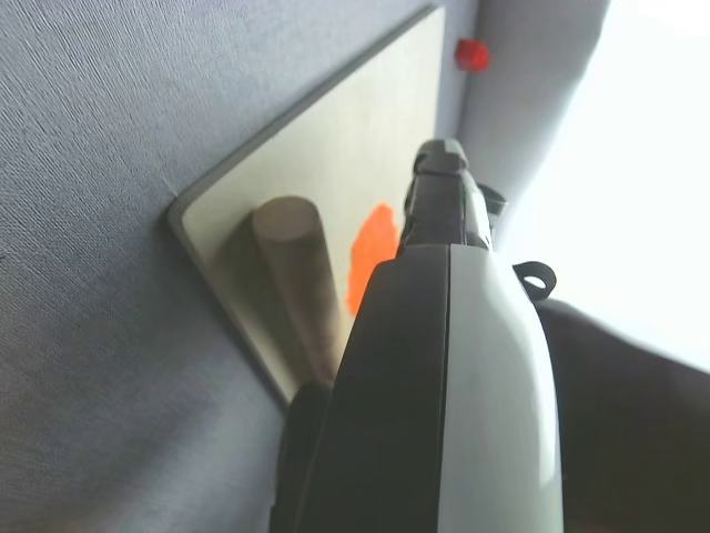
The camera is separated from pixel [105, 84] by 9.2 cm.
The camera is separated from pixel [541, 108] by 30.7 cm.
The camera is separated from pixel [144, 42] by 9.6 cm.
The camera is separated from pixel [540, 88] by 29.5 cm.
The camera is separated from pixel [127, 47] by 9.3 cm.
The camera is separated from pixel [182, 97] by 11.1 cm.
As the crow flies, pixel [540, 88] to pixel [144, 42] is 29.3 cm.
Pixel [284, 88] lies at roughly 14.3 cm from the camera.
